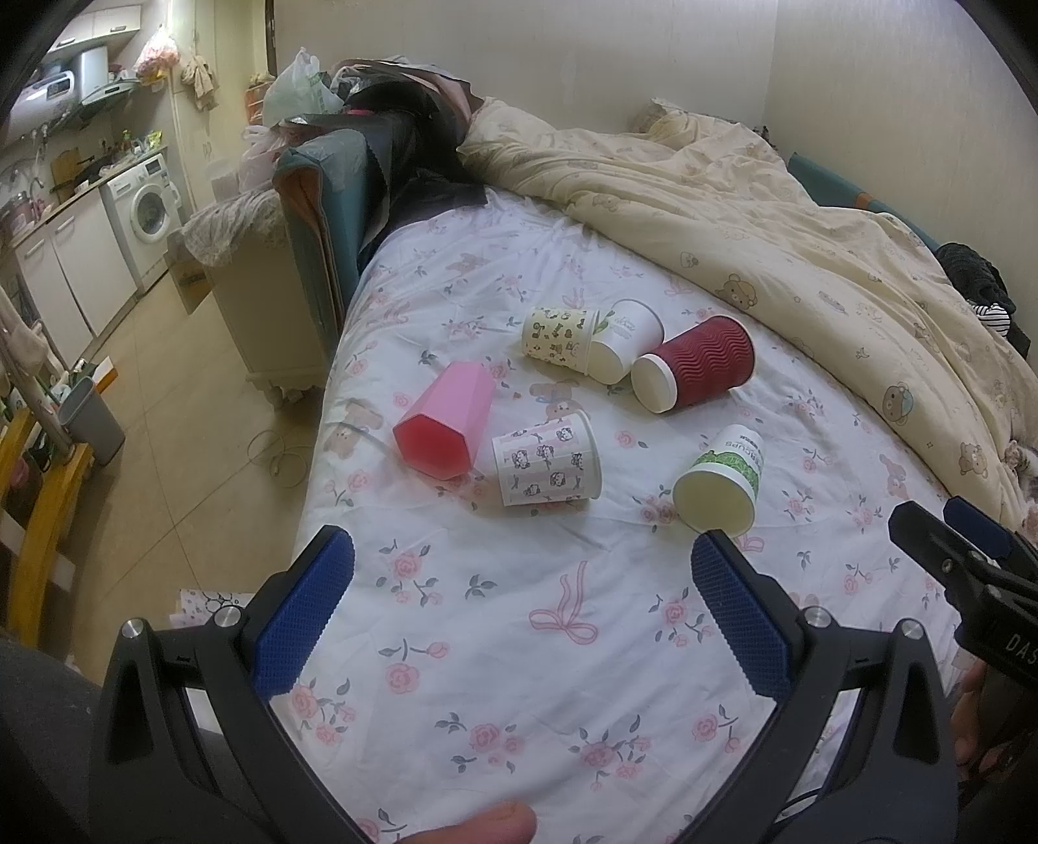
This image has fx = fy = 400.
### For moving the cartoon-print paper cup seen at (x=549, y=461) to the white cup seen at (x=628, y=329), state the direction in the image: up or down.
Up

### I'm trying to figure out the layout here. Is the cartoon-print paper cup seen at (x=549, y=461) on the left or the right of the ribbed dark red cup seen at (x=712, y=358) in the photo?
Left

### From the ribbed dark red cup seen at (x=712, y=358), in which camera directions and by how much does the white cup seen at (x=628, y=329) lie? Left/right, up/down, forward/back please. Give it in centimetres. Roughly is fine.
Left by 8 cm, then up by 3 cm, then forward by 2 cm

